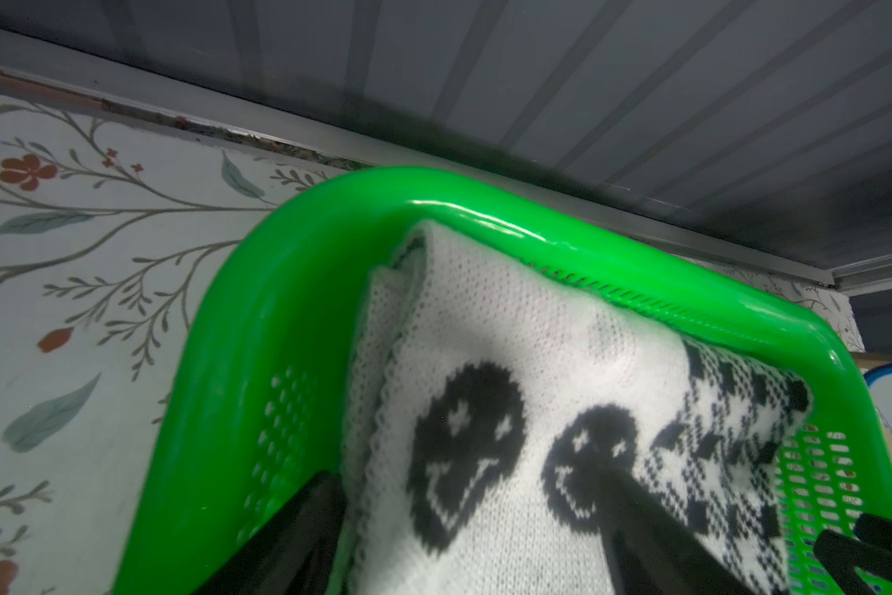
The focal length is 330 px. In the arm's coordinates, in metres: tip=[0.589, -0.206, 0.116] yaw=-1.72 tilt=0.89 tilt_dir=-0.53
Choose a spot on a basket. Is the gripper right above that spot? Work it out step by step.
Basket: pixel (249, 434)
Where the gripper would land: (445, 477)
Gap right in the image ≈ -0.056 m
Gap up in the image ≈ 0.014 m
Image right, in the arm's axes = (cos(yaw), sin(yaw)) = (cos(-1.72), sin(-1.72)) = (-0.149, -0.989)
Image up, in the arm's axes = (-sin(yaw), cos(yaw)) = (0.989, -0.149)
Move = gap right * image right + gap up * image up = -0.056 * (-0.149, -0.989) + 0.014 * (0.989, -0.149) = (0.022, 0.053) m
New position = tip + move = (0.589, -0.206) + (0.022, 0.053) = (0.611, -0.153) m
Distance to move = sqrt(0.022^2 + 0.053^2) = 0.057 m
Lined up (within 0.02 m)? 0.057 >= 0.02, so no
